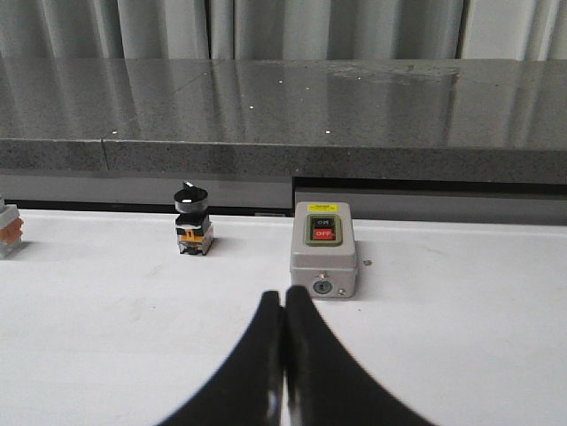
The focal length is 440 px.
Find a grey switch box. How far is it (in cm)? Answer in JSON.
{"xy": [325, 248], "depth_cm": 38.4}
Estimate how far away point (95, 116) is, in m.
0.607
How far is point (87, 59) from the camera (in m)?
1.065
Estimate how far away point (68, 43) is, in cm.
112.9
